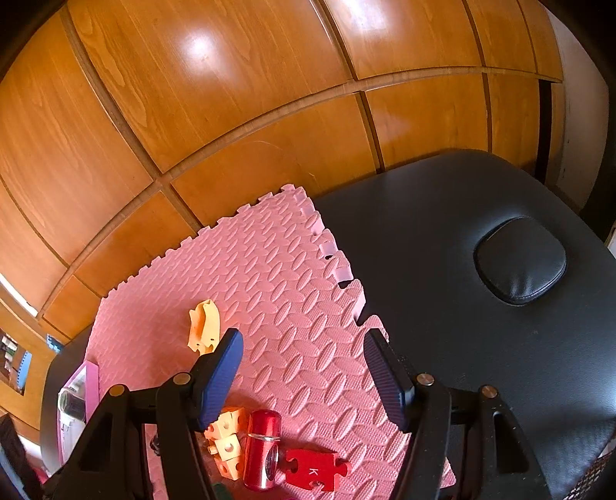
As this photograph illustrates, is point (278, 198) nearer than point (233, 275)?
No

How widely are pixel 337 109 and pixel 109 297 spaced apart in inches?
25.79

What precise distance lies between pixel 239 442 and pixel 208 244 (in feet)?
1.053

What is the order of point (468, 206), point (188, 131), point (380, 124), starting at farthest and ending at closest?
point (380, 124)
point (188, 131)
point (468, 206)

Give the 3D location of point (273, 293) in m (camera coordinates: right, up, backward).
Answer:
(-0.034, -0.028, -0.265)

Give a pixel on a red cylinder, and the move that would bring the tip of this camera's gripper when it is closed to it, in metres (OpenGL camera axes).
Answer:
(262,450), offset (-0.031, -0.097, -0.005)

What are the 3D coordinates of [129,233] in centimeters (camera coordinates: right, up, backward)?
(-36.3, 7.4, -39.3)

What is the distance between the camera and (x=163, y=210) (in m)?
0.390

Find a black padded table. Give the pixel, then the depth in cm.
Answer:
(462, 308), 19.8 cm

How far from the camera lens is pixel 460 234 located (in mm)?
253

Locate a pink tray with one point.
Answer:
[91, 385]

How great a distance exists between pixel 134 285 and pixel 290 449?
45.4 cm

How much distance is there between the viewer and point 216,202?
41.2 centimetres

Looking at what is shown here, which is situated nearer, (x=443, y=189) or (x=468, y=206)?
(x=468, y=206)

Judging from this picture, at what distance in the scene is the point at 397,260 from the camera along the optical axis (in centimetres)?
26.3

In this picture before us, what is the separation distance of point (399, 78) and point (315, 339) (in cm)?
46.5

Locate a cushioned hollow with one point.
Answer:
(520,262)

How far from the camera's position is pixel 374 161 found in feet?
1.398

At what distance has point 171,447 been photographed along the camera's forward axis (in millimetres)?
42

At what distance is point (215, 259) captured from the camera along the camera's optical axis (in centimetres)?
35.0

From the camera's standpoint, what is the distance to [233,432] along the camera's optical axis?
146mm
